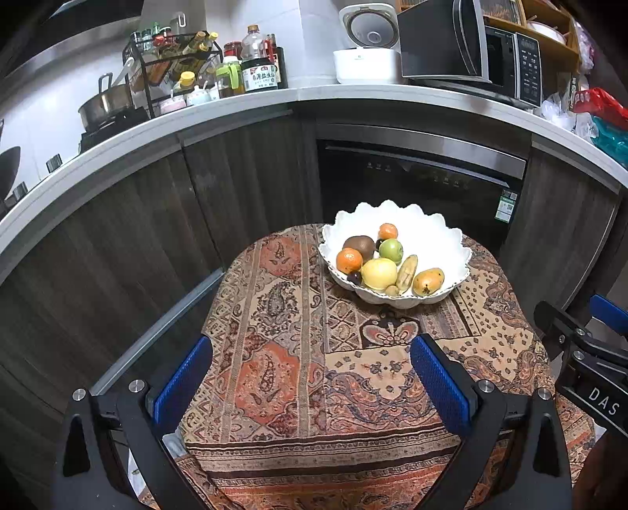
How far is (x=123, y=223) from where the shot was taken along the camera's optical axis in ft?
1.11

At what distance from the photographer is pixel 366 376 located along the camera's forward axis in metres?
0.30

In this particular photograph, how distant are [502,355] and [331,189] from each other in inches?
26.10

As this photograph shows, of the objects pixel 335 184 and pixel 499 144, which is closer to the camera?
pixel 499 144

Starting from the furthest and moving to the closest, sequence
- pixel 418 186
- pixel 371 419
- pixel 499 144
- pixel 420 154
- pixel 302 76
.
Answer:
1. pixel 302 76
2. pixel 418 186
3. pixel 420 154
4. pixel 499 144
5. pixel 371 419

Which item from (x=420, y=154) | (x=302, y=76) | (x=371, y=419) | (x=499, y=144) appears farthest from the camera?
(x=302, y=76)

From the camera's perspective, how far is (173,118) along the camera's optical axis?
12.99 inches

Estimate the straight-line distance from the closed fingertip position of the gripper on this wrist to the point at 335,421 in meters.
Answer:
0.21

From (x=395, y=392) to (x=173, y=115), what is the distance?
0.58 m

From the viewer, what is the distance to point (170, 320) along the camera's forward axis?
49.4 centimetres

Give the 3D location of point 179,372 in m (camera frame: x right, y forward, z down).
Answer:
(-0.050, 0.076, 0.040)

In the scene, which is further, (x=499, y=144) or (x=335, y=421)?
(x=499, y=144)

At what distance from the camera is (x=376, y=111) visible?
50.9 cm

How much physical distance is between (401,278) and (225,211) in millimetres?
420

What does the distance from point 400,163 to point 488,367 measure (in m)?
0.52

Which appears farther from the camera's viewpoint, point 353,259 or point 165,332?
point 165,332

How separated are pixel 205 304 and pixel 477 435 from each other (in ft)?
2.03

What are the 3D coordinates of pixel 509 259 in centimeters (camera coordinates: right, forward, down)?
(56.4, 51.7, -1.8)

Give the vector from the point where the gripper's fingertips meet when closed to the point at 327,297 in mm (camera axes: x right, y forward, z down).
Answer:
(29, 293, 20)

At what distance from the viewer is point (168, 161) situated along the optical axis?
0.38 m

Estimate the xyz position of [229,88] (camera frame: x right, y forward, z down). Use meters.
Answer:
(-0.243, 0.546, -0.531)

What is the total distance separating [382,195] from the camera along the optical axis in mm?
664

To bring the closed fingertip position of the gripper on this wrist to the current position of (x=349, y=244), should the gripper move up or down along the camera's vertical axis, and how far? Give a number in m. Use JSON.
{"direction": "up", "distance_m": 0.076}

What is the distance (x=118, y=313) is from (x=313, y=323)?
1.305 feet

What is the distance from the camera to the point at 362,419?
0.25m

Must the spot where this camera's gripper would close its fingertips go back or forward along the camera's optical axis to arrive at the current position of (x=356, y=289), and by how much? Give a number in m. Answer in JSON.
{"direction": "forward", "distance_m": 0.220}

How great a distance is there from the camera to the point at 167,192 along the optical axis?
40.0cm
